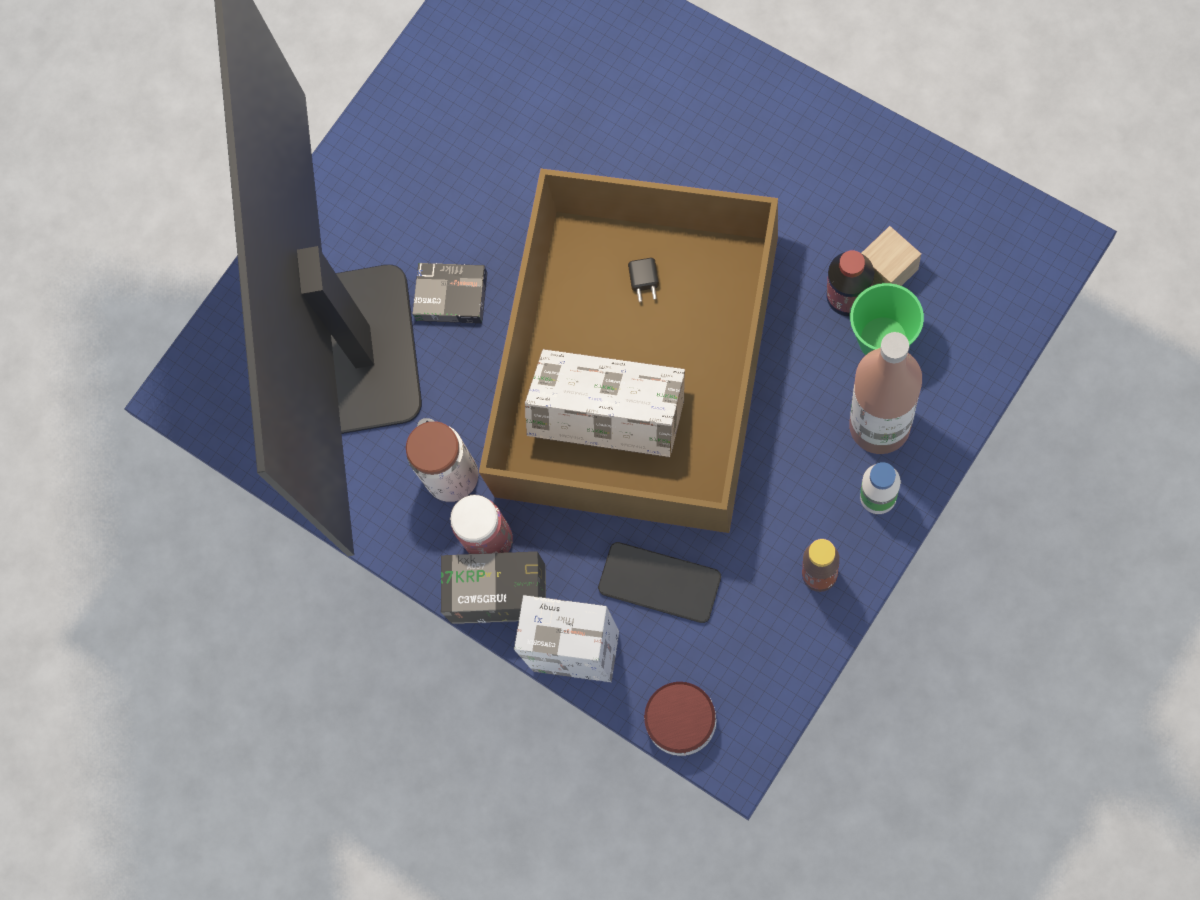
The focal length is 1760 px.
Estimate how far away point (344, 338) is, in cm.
217.4
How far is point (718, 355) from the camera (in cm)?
224.4
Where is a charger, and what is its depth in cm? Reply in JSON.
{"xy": [643, 276], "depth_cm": 226.2}
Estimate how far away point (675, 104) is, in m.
2.349
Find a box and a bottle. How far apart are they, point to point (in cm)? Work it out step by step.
Box: at (450, 293), depth ~ 227.7 cm
Bottle: at (885, 396), depth ~ 199.6 cm
Offset in the image plane ~ 53.6 cm
Depth offset = 227.7 - 199.6 = 28.1 cm
Distance = sqrt(offset in the image plane**2 + depth offset**2) = sqrt(53.6**2 + 28.1**2) = 60.5 cm
